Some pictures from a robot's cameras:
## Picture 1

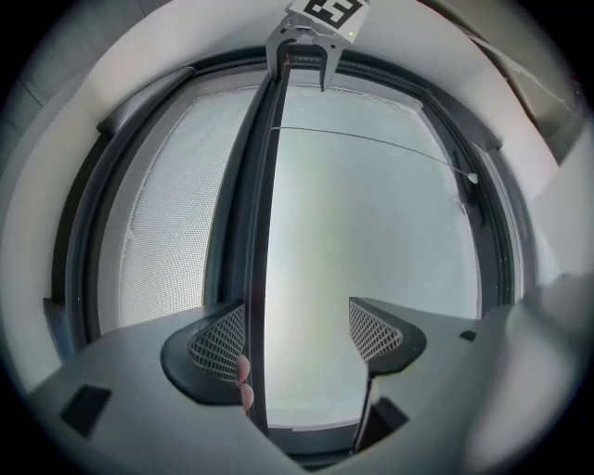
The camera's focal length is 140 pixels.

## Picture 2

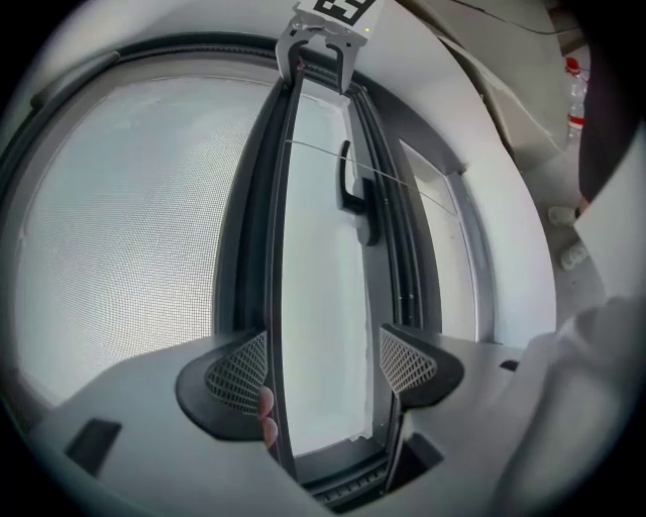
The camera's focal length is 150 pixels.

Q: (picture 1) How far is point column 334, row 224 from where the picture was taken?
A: Measured from the camera, point column 334, row 224 is 7.3 inches away.
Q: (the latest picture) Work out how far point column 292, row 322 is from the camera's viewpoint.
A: The range from the camera to point column 292, row 322 is 6.5 inches.
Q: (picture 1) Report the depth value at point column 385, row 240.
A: Point column 385, row 240 appears at a camera distance of 7.1 inches.
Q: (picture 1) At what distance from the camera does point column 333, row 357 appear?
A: The depth of point column 333, row 357 is 5.8 inches.
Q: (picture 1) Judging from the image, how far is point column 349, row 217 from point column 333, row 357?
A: The segment joining point column 349, row 217 and point column 333, row 357 has a length of 7.6 inches.
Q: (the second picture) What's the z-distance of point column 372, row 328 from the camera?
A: Measured from the camera, point column 372, row 328 is 8.0 inches away.
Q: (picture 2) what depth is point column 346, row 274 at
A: The distance between the lens and point column 346, row 274 is 8.3 inches.
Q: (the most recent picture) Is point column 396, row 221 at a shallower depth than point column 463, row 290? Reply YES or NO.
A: YES
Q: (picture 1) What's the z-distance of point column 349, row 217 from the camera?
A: Relative to the camera, point column 349, row 217 sits at a depth of 7.4 inches.
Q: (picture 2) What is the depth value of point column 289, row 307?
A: The range from the camera to point column 289, row 307 is 6.6 inches.
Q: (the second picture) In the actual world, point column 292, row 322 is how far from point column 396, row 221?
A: Measured point to point, point column 292, row 322 and point column 396, row 221 are 7.5 inches apart.
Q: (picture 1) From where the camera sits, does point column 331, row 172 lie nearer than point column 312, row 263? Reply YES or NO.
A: NO
